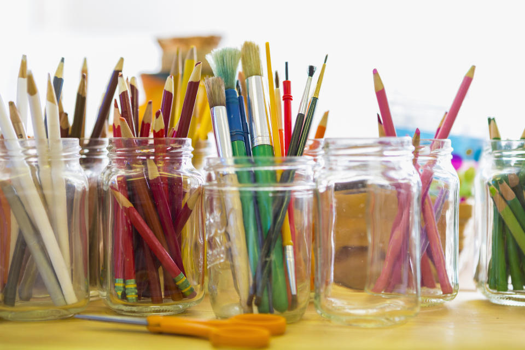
1. The glass jar at (368, 232) — how wide is it in reality in metres? Round it. Return JSON.
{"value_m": 0.07}
2. Is the brown pencil at (107, 100)'s width under 0.02 meters? Return JSON.
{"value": true}
3. Is the pink pencil at (456, 105)'s width bigger than 0.02 meters? Return JSON.
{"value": false}
